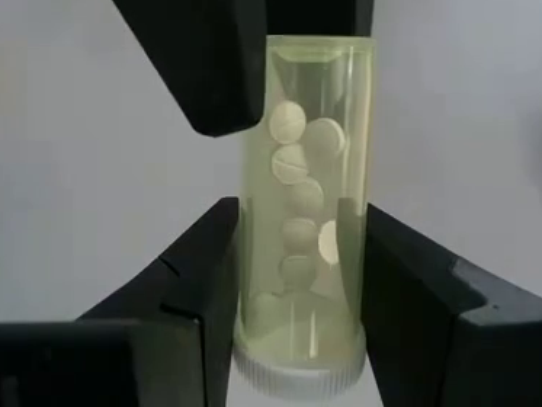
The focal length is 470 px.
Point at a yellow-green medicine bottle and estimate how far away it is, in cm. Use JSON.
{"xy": [300, 342], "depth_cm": 8.3}
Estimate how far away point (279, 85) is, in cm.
8.6
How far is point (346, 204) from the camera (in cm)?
8.5
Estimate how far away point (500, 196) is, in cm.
33.1
